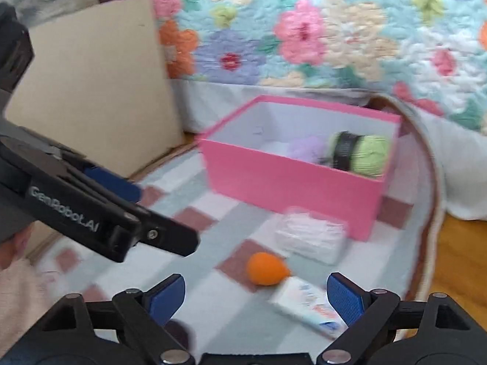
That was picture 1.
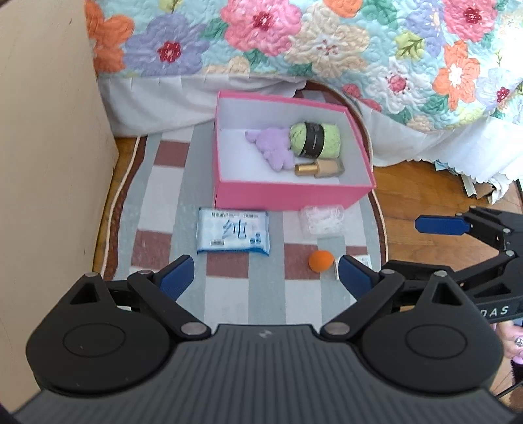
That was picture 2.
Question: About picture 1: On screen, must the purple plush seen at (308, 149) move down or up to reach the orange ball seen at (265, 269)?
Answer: down

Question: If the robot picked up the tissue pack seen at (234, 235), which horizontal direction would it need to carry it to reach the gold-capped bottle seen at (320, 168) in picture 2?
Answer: right

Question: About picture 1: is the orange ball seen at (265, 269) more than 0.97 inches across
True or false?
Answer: True

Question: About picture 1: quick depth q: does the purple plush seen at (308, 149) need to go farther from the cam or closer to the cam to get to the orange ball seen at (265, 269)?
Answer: closer

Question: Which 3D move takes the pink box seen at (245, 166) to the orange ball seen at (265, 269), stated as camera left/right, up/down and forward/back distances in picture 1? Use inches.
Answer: right 1.1, then down 5.3, then back 3.0

